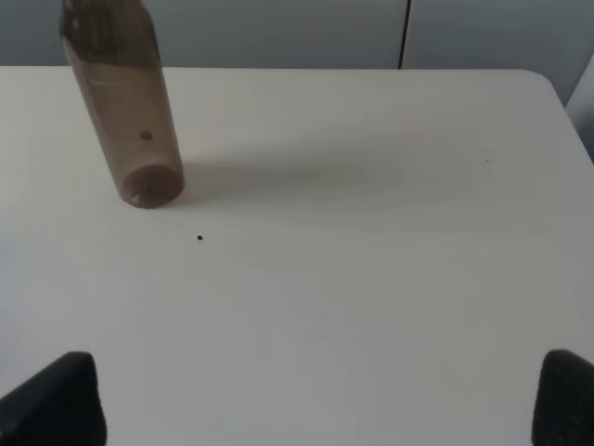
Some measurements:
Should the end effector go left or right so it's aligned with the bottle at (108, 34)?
left
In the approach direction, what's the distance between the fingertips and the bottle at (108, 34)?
12.3 inches
